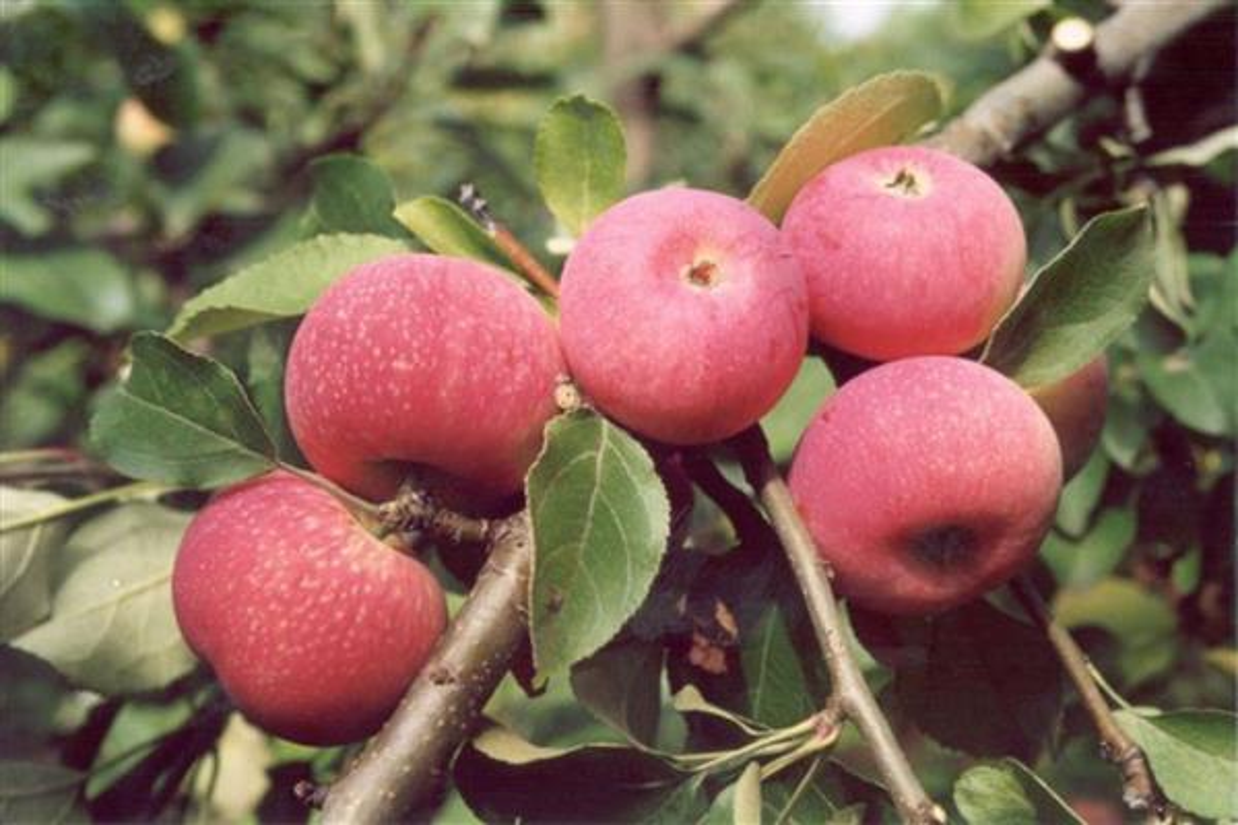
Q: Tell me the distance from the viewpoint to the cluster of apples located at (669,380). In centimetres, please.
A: 58.6 centimetres
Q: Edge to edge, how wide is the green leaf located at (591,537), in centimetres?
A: 3.4 centimetres
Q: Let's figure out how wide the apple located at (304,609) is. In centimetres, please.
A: 7.2 centimetres
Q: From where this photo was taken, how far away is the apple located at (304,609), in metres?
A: 0.599 metres
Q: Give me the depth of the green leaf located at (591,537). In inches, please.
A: 22.7 inches
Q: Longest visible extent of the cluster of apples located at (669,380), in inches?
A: 9.0 inches
